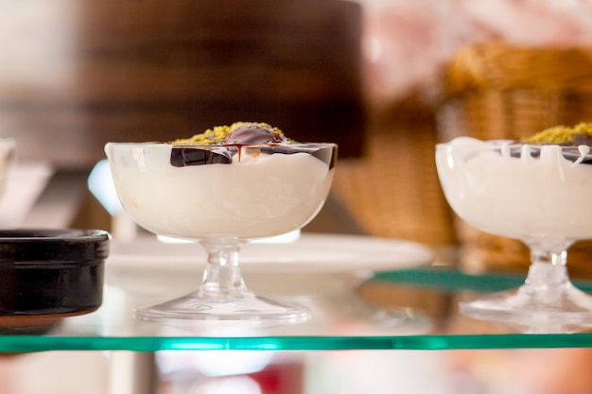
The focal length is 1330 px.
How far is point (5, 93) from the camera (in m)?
1.056
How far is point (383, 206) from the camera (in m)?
1.333
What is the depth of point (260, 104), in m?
1.093
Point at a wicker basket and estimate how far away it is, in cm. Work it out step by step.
Position in the image: (397, 178)
Edges: (391, 108), (403, 238)
Size in the image = √((403 − 391)² + (238 − 108)²) = 131 px
Real size ≈ 12.8 cm
Distance = focal length × real size / size in the image = 1330 × 12.8 / 131 = 130.0 cm
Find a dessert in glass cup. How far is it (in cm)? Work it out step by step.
Position in the image: (222, 207)
Edges: (135, 311), (334, 145)
Size in the image = √((334 − 135)² + (311 − 145)²) = 259 px
Real size ≈ 12.1 cm
Distance = focal length × real size / size in the image = 1330 × 12.1 / 259 = 62.1 cm
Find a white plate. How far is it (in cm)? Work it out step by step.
Position in the image: (281, 253)
Edges: (111, 256), (431, 253)
Size in the image = √((431 − 111)² + (256 − 253)²) = 320 px
Real size ≈ 19.1 cm
Distance = focal length × real size / size in the image = 1330 × 19.1 / 320 = 79.4 cm
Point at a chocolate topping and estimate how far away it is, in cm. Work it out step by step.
Position in the image: (254, 135)
Edges: (228, 135), (285, 136)
Size in the image = √((285 − 228)² + (136 − 135)²) = 57 px
Real size ≈ 2.7 cm
Distance = focal length × real size / size in the image = 1330 × 2.7 / 57 = 63.0 cm
